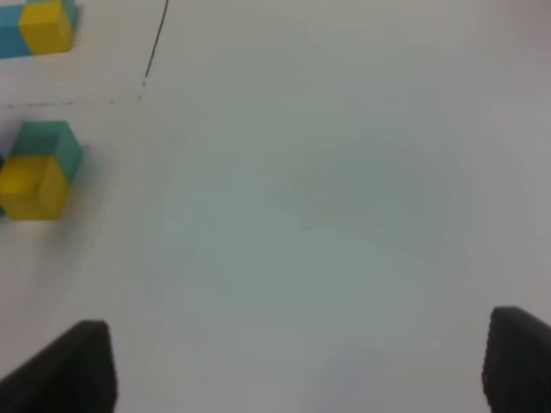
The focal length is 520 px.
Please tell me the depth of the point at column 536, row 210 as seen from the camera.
~339 millimetres
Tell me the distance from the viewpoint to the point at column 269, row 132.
~399 millimetres
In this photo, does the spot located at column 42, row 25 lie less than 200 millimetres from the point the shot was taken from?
no
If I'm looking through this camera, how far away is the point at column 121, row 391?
~287 millimetres
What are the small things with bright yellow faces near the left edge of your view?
Colored blocks
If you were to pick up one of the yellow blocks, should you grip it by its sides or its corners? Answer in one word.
Sides
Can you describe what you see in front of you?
I see a mostly empty, pale surface with a few yellow, teal and blue blocks at the left side and upper left corner. A thin dark line runs down from the top edge, and the blurry dark tips of the gripper show in the two lower corners.
